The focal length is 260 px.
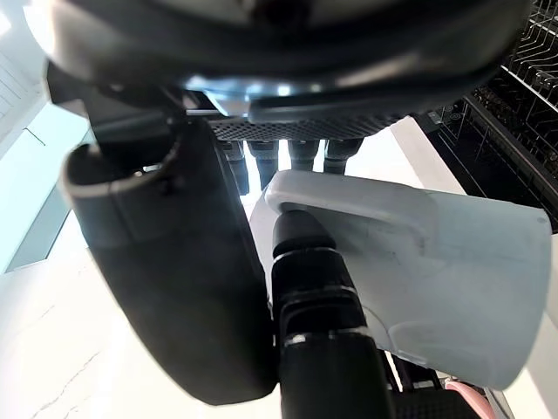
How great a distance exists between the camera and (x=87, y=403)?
781 mm

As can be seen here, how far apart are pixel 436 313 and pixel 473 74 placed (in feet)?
0.206

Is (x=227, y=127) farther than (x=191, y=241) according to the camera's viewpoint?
Yes

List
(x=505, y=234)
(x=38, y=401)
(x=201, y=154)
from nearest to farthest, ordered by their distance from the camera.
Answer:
(x=201, y=154)
(x=505, y=234)
(x=38, y=401)

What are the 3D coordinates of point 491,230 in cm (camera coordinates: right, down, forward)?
(6.0, 0.5, 7.5)

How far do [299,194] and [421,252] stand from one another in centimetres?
4.1

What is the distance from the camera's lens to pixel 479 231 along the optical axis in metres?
0.075

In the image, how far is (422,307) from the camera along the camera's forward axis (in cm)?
7.8

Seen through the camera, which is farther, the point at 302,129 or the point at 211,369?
the point at 302,129

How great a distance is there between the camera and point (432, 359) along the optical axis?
0.082 meters

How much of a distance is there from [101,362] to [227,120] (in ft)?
3.516

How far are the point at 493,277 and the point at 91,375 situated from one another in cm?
111.8

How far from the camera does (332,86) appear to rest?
50mm

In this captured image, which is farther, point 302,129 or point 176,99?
point 302,129

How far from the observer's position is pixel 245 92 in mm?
50

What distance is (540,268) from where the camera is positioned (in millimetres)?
68

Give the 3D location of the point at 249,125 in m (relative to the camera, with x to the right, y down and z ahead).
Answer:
(-0.010, -0.027, 0.080)

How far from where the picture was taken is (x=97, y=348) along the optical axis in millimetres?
874

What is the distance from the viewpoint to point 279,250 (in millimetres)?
75

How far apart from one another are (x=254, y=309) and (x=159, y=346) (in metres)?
0.022

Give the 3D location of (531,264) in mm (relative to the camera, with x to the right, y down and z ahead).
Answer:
(67, 14, 69)

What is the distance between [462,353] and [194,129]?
96 mm

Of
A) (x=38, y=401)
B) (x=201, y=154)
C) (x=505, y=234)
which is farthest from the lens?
(x=38, y=401)
